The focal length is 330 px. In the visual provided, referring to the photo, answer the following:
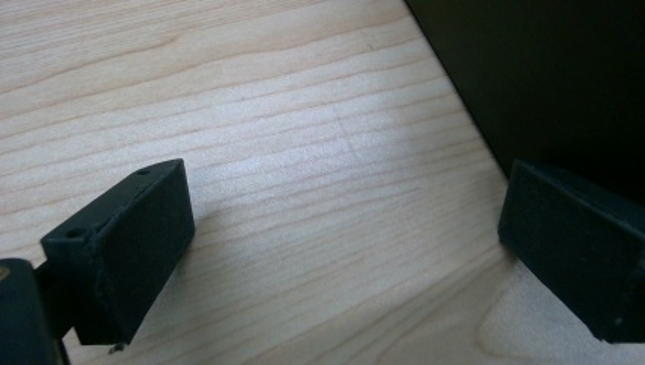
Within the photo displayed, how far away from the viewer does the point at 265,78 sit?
118 millimetres

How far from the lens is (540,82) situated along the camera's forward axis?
81 millimetres

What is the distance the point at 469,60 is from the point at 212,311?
4.19 inches

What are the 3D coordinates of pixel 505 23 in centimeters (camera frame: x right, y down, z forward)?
(4.8, -4.2, 8.6)

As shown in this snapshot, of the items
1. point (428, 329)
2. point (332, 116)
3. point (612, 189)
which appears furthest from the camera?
point (332, 116)

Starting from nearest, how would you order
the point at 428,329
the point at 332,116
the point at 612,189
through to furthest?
the point at 612,189 < the point at 428,329 < the point at 332,116

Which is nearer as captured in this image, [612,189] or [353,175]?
[612,189]

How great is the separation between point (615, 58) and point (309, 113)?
7.8cm

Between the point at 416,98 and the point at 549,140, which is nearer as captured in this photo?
the point at 549,140

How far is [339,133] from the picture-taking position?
109 millimetres

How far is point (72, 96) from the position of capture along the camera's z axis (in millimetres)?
114

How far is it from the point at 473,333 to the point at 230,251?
7.0 centimetres

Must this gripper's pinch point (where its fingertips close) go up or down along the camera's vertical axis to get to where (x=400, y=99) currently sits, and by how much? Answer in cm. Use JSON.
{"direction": "up", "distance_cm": 3.1}

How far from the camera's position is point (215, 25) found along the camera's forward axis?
0.128 meters

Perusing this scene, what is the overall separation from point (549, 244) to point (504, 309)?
0.027 m

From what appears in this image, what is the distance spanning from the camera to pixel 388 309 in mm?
89

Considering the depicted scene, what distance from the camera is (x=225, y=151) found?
0.349 feet

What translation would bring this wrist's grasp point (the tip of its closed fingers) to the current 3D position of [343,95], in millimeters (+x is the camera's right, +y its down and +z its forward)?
(-3, -33, 4)

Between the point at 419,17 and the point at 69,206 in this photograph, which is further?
the point at 419,17

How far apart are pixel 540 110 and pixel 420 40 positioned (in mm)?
58

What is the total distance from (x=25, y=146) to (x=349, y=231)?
108 mm

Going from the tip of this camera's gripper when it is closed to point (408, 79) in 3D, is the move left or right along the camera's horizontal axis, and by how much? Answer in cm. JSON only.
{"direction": "right", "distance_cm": 2.1}

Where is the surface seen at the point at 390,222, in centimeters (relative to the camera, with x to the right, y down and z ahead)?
(2.0, 1.2, 9.8)

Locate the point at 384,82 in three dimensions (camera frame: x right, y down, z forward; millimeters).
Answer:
(22, -36, 117)

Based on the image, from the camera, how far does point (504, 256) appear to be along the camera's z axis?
94mm

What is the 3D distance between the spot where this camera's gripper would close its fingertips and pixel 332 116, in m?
0.025

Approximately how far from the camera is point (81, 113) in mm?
112
